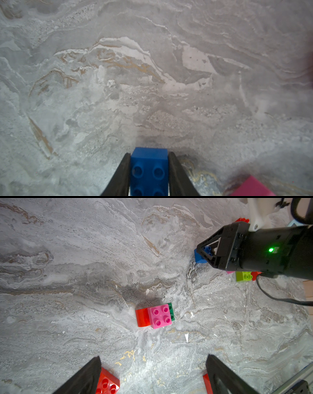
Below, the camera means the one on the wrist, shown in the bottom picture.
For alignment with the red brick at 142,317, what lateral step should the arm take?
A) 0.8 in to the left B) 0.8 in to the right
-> A
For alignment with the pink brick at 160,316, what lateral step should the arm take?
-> 0.4 in to the right.
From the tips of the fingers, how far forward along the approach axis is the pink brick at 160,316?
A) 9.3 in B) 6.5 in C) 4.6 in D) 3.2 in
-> D
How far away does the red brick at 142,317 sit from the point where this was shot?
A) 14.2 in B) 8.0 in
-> B
